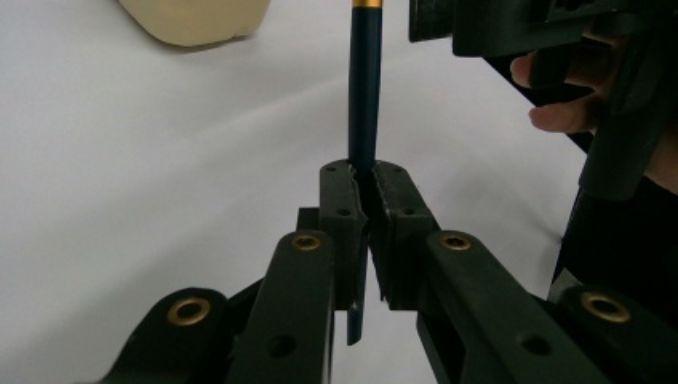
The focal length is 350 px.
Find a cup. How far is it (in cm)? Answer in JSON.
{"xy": [195, 20], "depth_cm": 19.3}
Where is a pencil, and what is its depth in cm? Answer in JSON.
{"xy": [363, 96], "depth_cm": 8.4}
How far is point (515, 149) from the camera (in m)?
0.349
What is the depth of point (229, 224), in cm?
16.4
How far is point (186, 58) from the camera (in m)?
0.204
